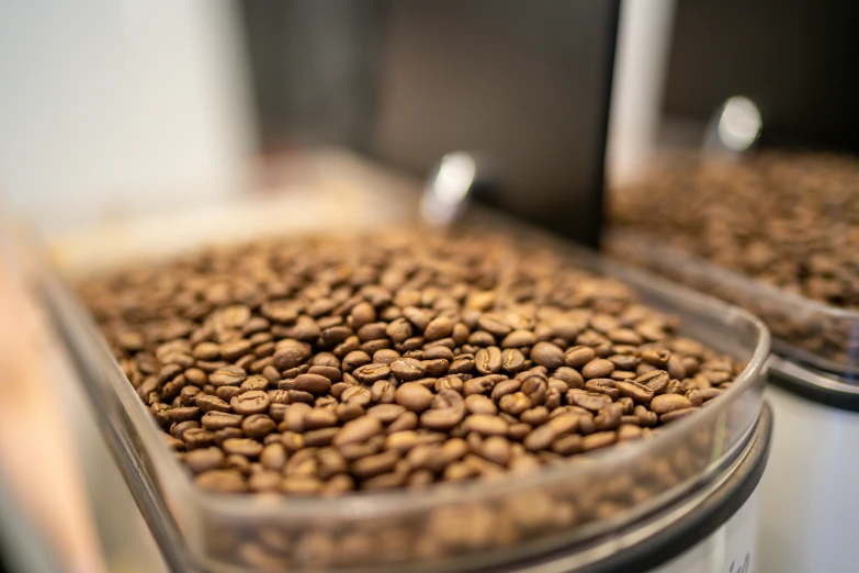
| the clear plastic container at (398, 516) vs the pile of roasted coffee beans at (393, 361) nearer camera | the clear plastic container |
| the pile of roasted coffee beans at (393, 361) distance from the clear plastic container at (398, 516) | 2.9 inches |
